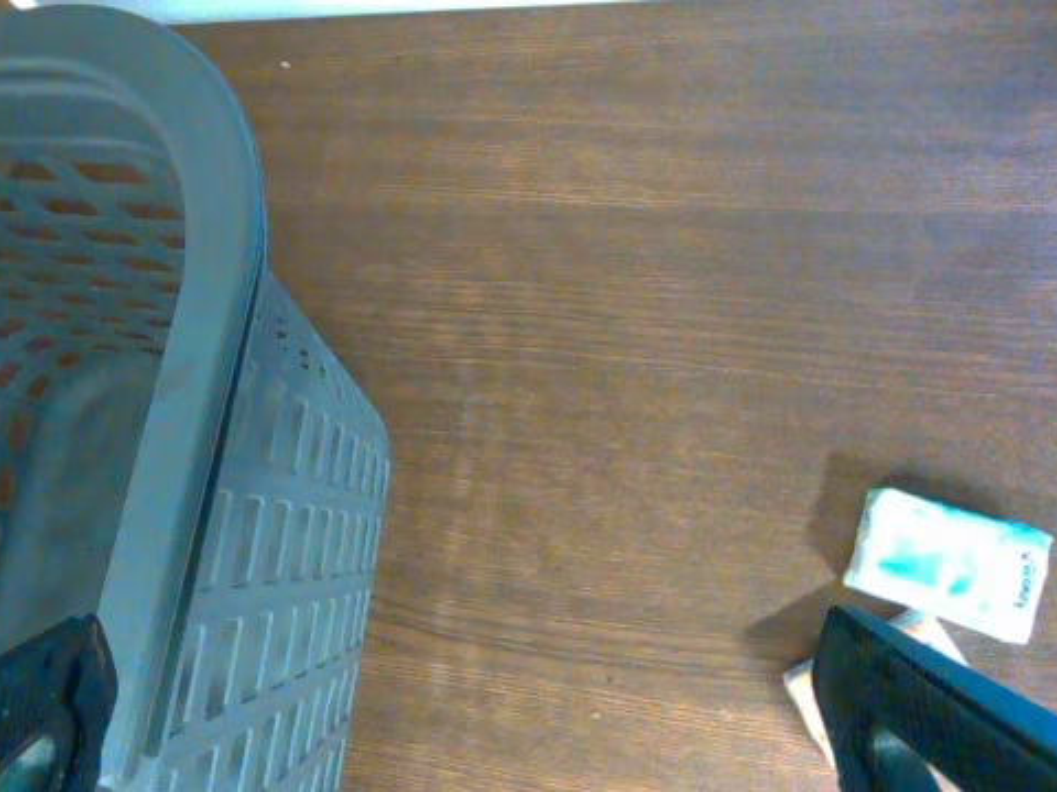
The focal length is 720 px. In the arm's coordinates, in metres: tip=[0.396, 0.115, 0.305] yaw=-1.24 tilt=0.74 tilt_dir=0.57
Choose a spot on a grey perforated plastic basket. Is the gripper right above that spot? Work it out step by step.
Grey perforated plastic basket: at (73, 427)
Where the gripper would land: (586, 602)
Gap right in the picture ≈ -0.317 m
Gap up in the picture ≈ 0.103 m
Picture right, in the arm's axes = (cos(yaw), sin(yaw)) = (cos(-1.24), sin(-1.24)) = (0.325, -0.946)
Picture up, in the arm's axes = (-sin(yaw), cos(yaw)) = (0.946, 0.325)
Move = gap right · picture right + gap up · picture up = -0.317 · (0.325, -0.946) + 0.103 · (0.946, 0.325) = (-0.006, 0.333) m
New position = tip + move = (0.396, 0.115) + (-0.006, 0.333) = (0.390, 0.448) m
Distance to move = √((-0.006)² + 0.333²) = 0.333 m
Lined up (within 0.02 m)? 0.333 ≥ 0.02, so no
